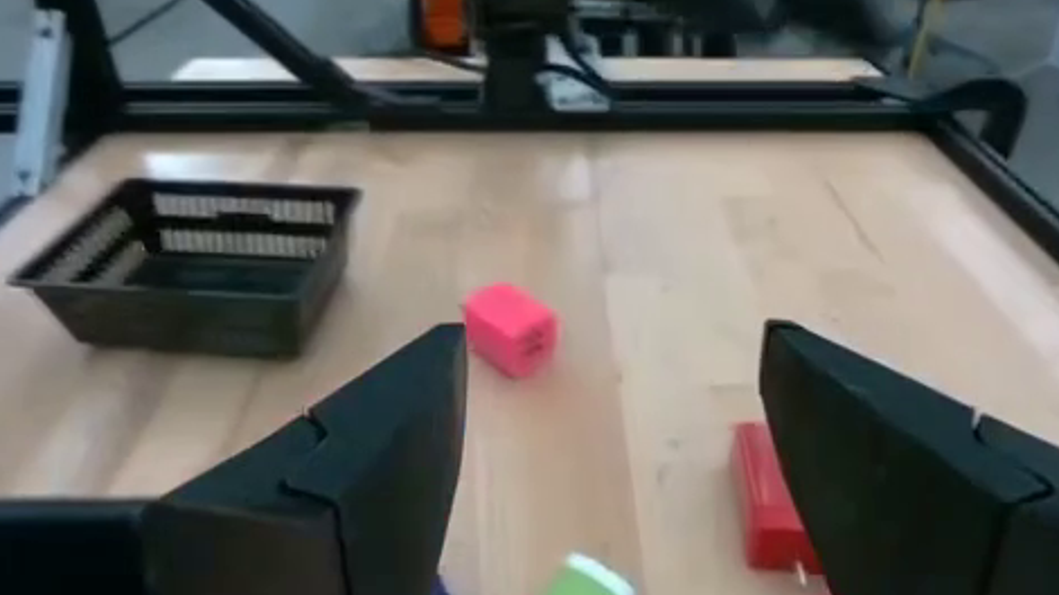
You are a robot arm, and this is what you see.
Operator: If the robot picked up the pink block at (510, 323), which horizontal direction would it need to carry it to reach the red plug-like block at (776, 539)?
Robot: Right
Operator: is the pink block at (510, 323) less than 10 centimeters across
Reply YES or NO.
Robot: YES
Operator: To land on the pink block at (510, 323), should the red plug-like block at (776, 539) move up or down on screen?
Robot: Up
